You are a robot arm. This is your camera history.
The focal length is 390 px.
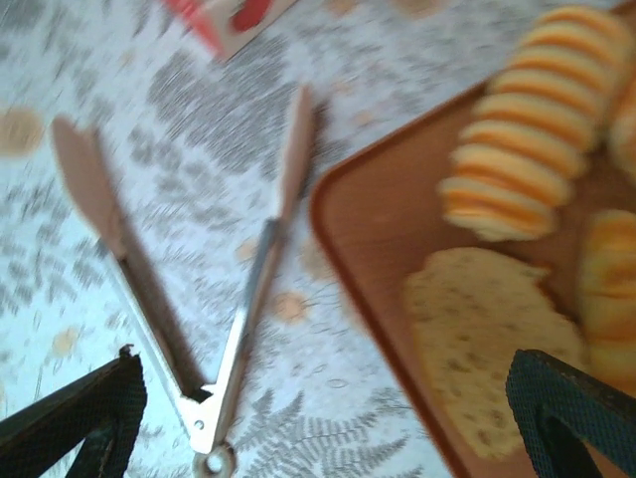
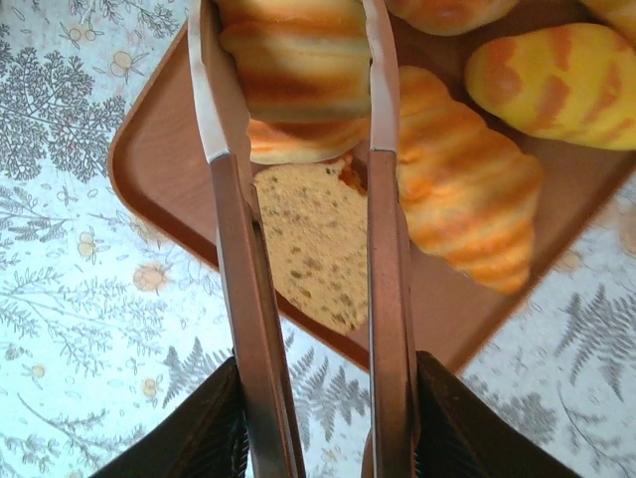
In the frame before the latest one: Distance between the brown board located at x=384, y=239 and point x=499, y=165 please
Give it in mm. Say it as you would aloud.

seventy-eight millimetres

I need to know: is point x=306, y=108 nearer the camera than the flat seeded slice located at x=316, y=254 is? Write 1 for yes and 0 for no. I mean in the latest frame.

1

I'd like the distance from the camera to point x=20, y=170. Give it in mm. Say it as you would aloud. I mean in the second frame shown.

two hundred forty-two millimetres

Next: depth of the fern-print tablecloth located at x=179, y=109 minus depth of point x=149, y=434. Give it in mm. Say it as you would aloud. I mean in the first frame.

thirty-eight millimetres

